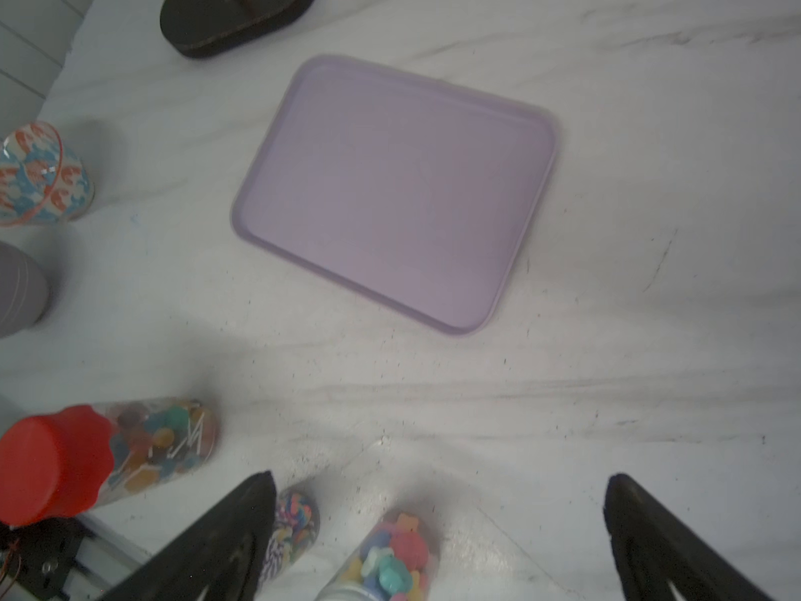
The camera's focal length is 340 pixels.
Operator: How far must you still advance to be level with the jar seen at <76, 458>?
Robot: Looks like 9.6 centimetres.
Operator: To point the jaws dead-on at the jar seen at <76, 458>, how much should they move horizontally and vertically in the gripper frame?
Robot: Move 24.9 centimetres left and 10.5 centimetres down.
